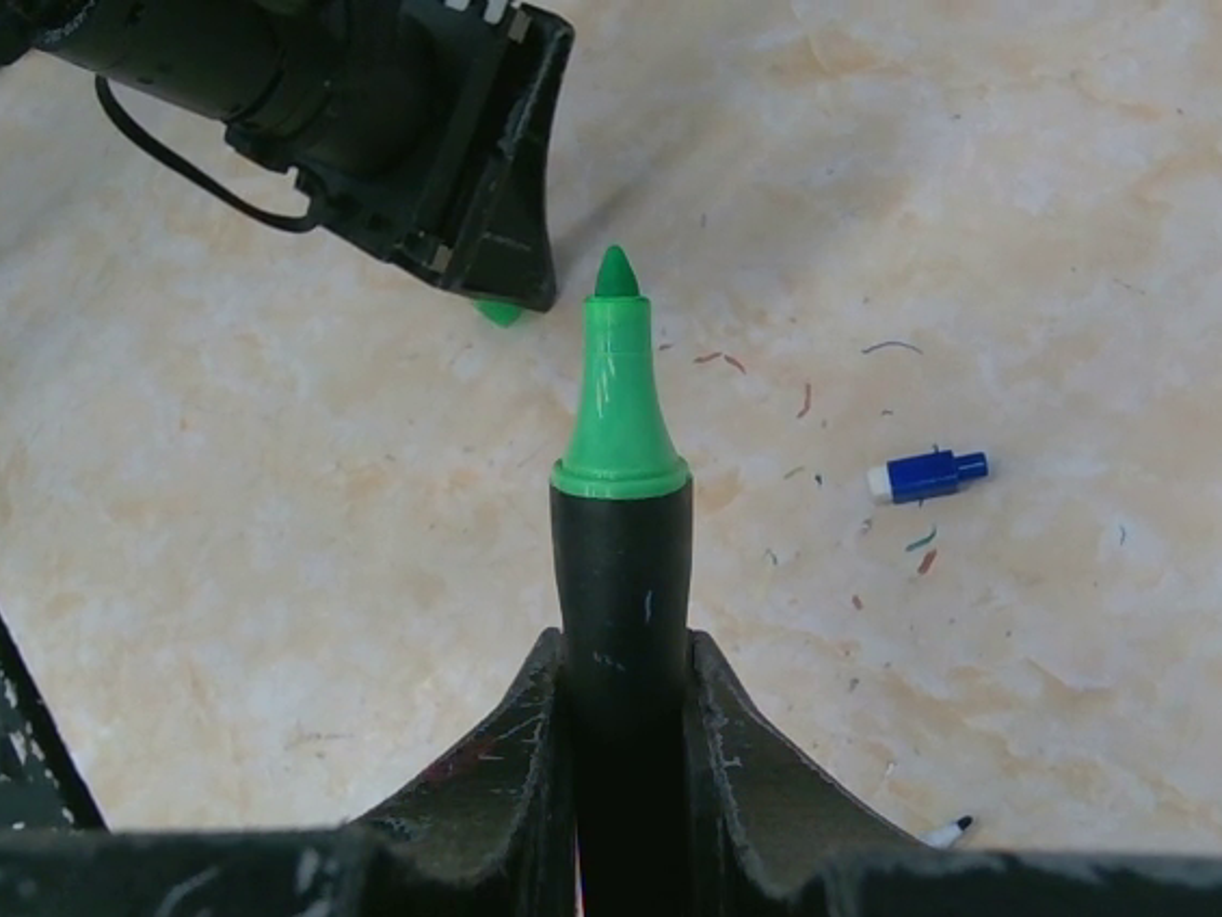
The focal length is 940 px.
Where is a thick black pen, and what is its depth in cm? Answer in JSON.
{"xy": [621, 563], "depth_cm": 10.2}
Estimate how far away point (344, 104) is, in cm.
28.4
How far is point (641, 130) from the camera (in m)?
0.431
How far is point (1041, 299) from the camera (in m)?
0.344
